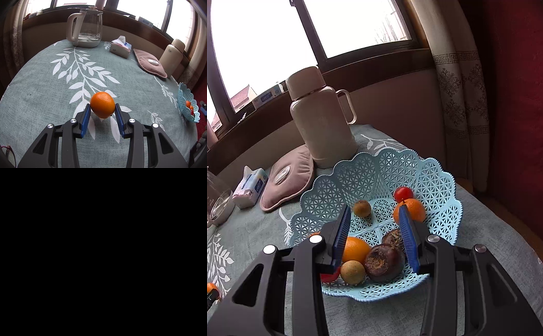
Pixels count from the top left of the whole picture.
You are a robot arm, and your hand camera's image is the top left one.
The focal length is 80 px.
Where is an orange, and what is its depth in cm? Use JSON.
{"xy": [102, 104], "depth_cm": 10.4}
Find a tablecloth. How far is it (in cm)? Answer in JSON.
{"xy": [39, 90], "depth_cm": 12.9}
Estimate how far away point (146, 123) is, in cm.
14.0
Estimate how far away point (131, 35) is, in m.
0.458
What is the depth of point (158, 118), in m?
0.151
